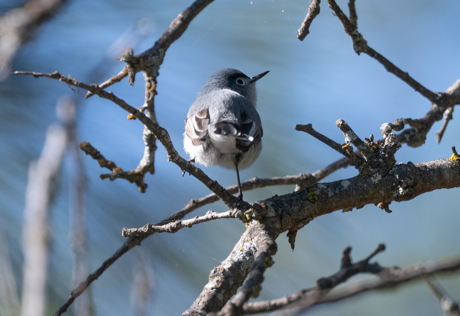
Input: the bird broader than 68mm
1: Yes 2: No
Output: 2
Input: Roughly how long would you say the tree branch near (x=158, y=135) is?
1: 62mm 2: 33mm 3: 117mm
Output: 3
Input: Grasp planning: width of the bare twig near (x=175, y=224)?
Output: 5mm.
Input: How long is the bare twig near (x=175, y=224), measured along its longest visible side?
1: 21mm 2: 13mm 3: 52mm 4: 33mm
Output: 3
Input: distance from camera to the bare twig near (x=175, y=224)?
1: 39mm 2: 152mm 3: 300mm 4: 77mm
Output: 3
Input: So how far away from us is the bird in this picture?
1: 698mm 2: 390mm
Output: 2
